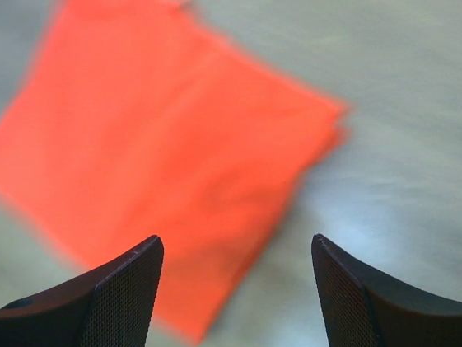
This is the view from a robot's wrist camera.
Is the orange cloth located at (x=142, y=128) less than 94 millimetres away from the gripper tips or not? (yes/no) No.
